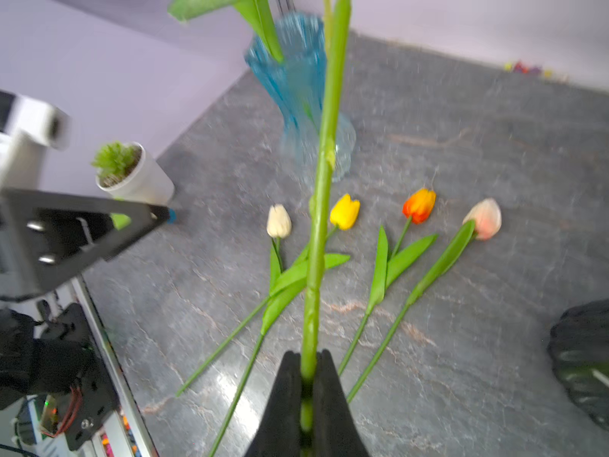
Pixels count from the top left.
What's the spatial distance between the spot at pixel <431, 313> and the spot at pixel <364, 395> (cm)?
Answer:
11 cm.
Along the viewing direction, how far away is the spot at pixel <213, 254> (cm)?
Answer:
41 cm.
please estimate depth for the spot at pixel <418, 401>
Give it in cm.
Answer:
27 cm.
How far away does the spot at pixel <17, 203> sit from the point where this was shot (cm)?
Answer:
15 cm.
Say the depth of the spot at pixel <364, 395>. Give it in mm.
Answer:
280 mm.
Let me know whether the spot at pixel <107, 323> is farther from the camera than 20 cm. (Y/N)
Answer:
Y.
